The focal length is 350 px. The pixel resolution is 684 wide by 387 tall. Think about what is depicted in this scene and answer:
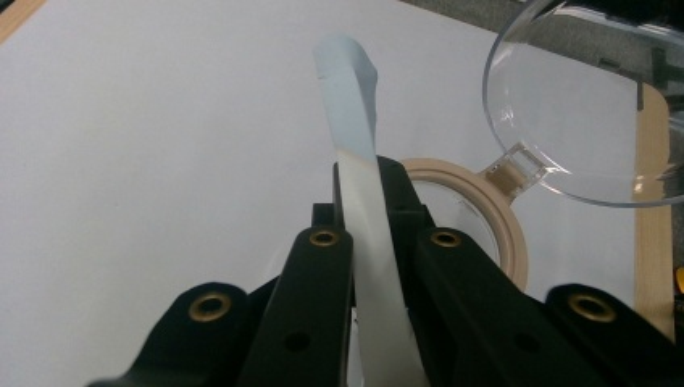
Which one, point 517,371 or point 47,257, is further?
point 47,257

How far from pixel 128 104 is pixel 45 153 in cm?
6.3

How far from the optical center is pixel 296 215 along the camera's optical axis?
239 mm

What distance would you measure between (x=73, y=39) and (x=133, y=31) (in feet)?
0.148

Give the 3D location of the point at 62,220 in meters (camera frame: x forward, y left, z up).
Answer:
(0.224, 0.180, -0.018)

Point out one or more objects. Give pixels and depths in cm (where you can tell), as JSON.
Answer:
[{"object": "beige ring", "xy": [507, 221]}, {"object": "packet", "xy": [360, 152], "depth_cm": 10.0}, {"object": "hinged clear lid", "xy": [581, 121]}]

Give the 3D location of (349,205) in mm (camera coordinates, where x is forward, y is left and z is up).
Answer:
(92, -2, -3)

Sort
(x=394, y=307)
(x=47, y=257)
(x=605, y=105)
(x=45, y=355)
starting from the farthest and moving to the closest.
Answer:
1. (x=605, y=105)
2. (x=47, y=257)
3. (x=45, y=355)
4. (x=394, y=307)

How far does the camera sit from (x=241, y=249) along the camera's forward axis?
0.227m

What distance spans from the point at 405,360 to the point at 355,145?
5.7 centimetres

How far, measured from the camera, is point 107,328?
20.2 centimetres

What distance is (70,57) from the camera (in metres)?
0.272

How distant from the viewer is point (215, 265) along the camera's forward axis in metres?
0.221

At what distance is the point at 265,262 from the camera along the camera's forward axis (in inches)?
8.85

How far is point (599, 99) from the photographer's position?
0.997 feet

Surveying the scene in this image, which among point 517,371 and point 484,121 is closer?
point 517,371

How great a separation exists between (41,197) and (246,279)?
14.8 centimetres

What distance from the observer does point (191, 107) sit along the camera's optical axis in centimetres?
26.4
